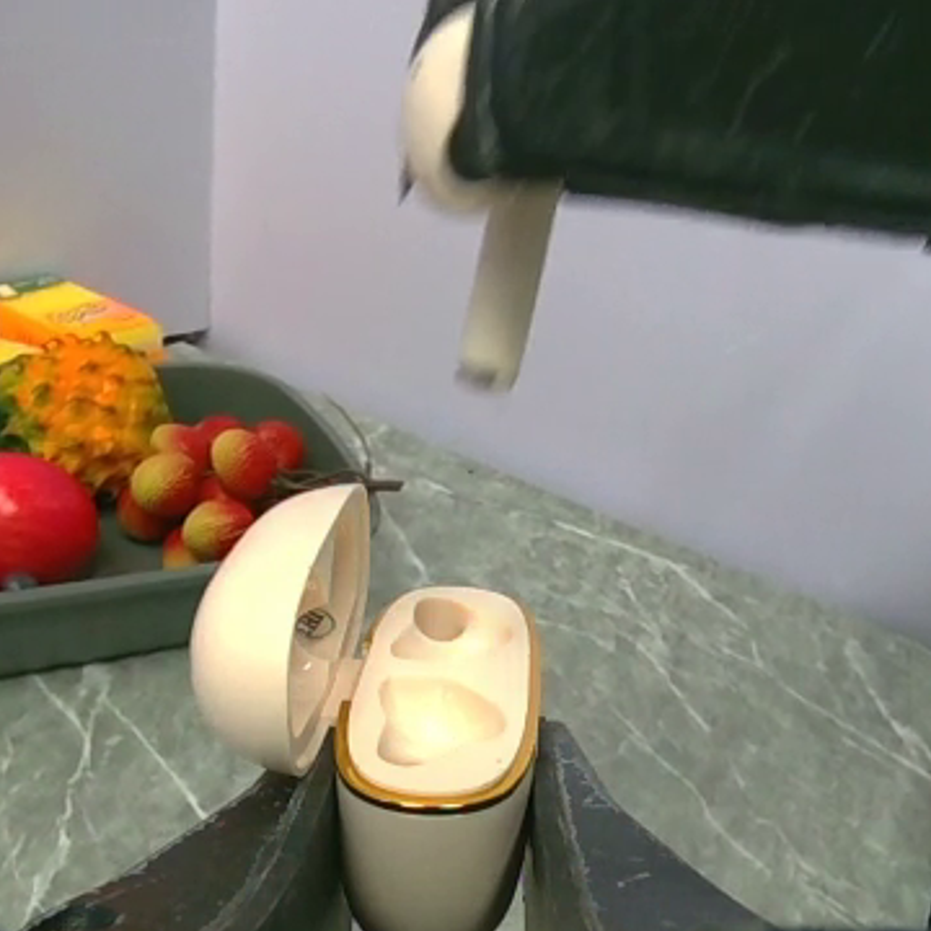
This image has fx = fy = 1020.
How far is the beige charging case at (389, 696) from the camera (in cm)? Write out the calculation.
Physical span ≈ 5.1 cm
Opposite edges: (256, 520), (518, 867)
Span in pixels = √((518 − 256)² + (867 − 520)²) = 435 px
Depth = focal length × physical span ÷ span in pixels = 1020 × 5.1 ÷ 435 = 12.0 cm
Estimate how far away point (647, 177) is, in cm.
7.8
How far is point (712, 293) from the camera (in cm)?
70.4
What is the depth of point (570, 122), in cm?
7.6
